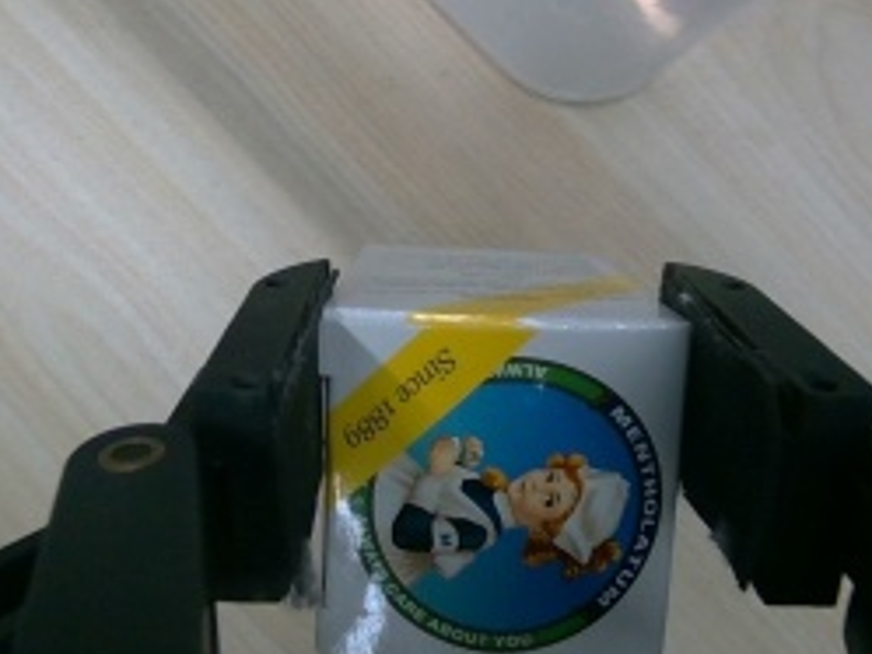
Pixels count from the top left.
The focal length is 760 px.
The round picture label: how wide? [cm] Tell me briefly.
The round picture label: about 3.4 cm.
